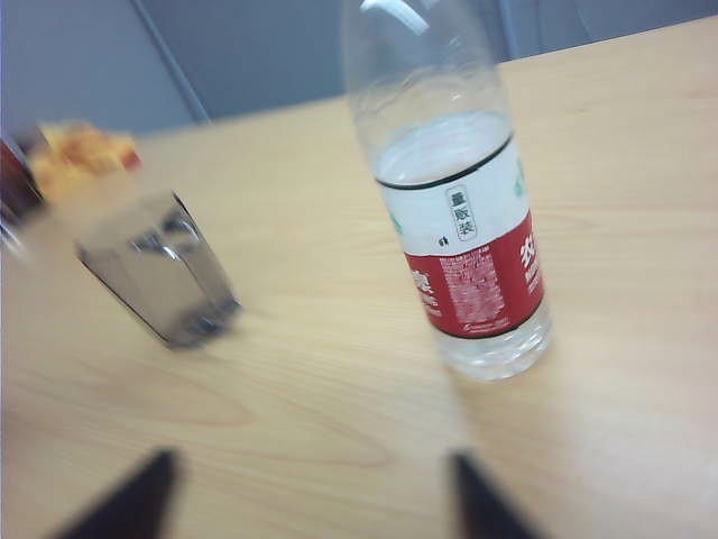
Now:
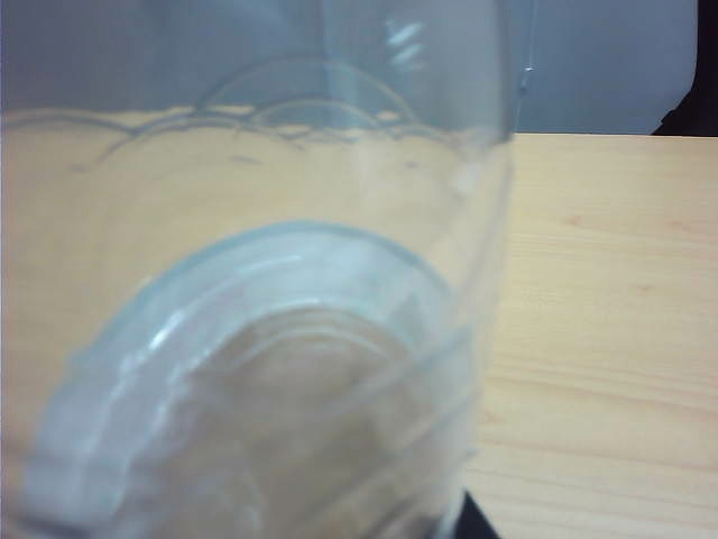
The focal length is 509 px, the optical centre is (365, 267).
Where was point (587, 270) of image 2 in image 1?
[694, 131]
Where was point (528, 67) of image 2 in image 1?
out of view
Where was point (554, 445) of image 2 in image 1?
[633, 234]
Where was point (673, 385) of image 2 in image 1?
out of view
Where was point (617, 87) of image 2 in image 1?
out of view
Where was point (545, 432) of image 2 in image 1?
[628, 229]
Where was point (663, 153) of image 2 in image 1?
out of view
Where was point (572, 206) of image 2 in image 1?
[698, 84]
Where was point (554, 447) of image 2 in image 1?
[632, 235]
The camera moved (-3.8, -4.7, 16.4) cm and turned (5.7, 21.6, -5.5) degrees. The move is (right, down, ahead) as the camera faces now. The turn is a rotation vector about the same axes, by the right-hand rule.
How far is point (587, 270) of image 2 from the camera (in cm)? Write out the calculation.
In image 1: (694, 131)
Lens distortion: small
Corrected for the turn = (694, 131) rotated by (-5.7, -21.6, 5.5) degrees = (470, 219)
Shift in x = 470 - 587 = -117 px
Pixels from centre = 470 - 365 = 105 px
Depth = (focal length * move right - pixels from centre * move ahead) / shift = (509 * (-3.8) - 105 * 16.4) / (-117) = (-1934.2 - 1722) / (-117) = -3656.2 / (-117) = 31.2 cm
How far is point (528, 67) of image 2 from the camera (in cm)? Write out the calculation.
In image 1: out of view, so can't triangulate
Estimated depth: about 152.2 cm
